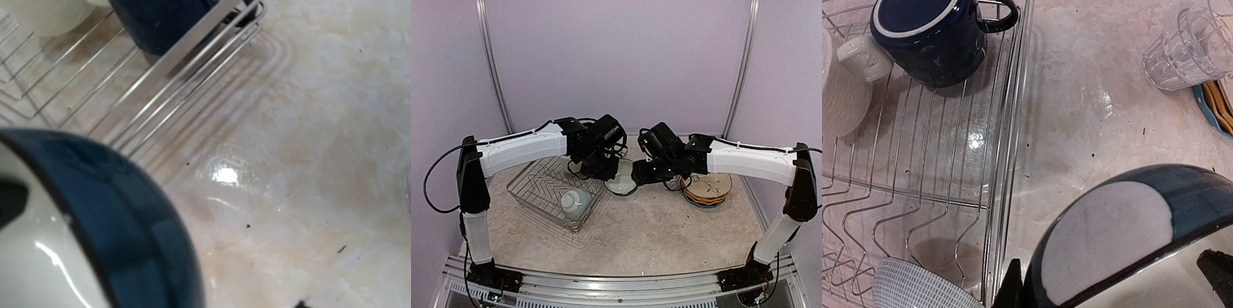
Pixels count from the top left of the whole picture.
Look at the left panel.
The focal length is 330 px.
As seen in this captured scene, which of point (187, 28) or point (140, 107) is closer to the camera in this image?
point (187, 28)

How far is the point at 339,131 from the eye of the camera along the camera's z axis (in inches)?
10.12

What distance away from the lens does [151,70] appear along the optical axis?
17.6 centimetres

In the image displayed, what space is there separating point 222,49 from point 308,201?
0.156 metres

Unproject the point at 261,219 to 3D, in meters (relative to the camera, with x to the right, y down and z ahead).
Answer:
(0.046, 0.051, 0.252)

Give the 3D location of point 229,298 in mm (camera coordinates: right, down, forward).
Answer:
(21, 112, 241)

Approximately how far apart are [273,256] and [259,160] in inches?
3.04

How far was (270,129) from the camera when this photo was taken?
0.881 ft

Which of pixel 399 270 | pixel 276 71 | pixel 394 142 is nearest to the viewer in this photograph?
pixel 399 270

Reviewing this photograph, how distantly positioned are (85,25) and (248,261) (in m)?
0.293

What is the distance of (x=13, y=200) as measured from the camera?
13.2 cm

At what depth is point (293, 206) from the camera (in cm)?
25.0

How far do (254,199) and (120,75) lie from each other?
6.82 inches

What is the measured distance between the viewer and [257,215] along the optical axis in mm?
253

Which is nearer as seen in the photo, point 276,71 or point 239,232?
point 239,232

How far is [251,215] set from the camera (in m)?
0.254

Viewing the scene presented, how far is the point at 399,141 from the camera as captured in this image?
24.5cm

